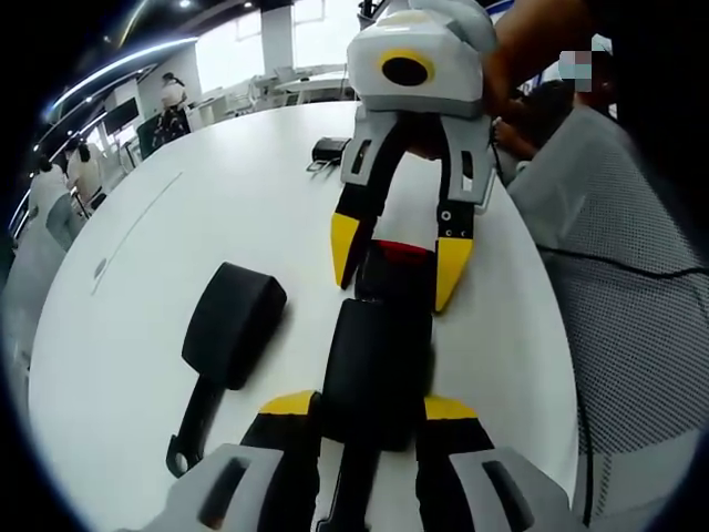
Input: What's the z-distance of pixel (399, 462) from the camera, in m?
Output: 0.102 metres
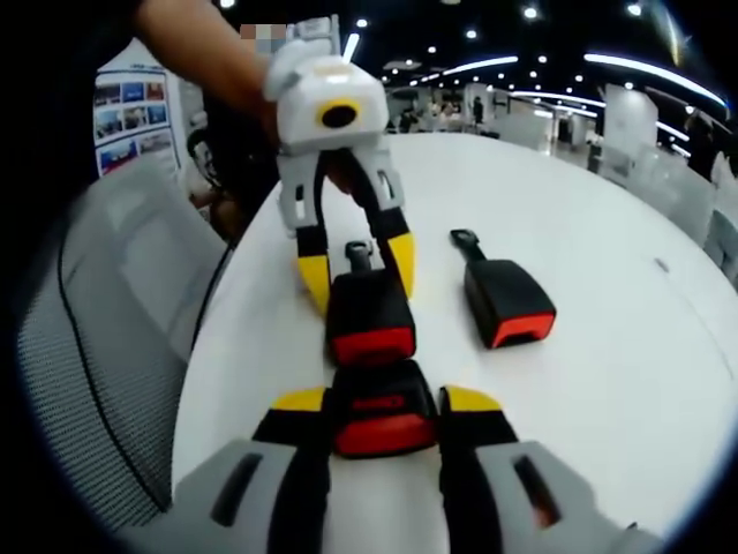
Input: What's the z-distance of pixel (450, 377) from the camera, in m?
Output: 0.135 metres
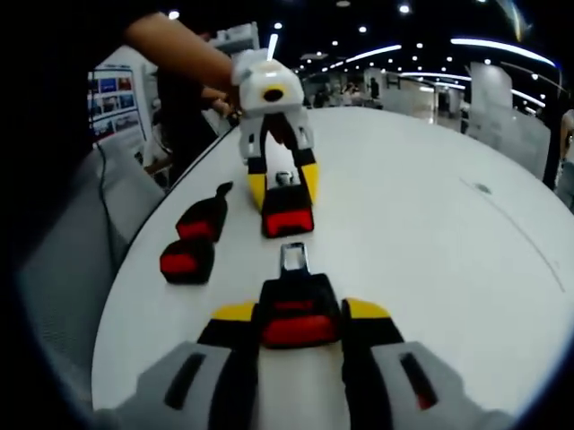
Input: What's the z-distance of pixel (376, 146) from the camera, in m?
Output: 0.415 metres
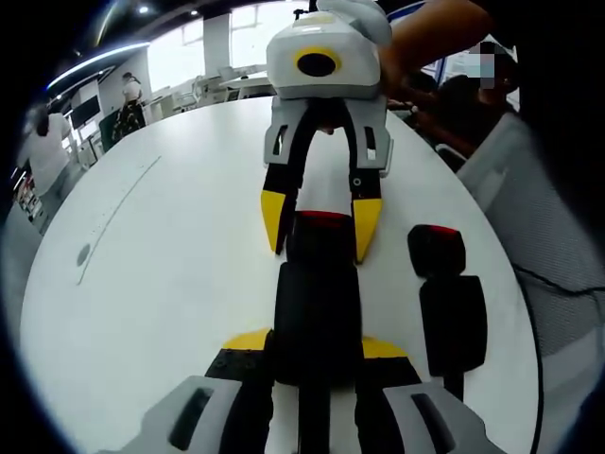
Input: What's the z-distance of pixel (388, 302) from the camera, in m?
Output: 0.142 metres
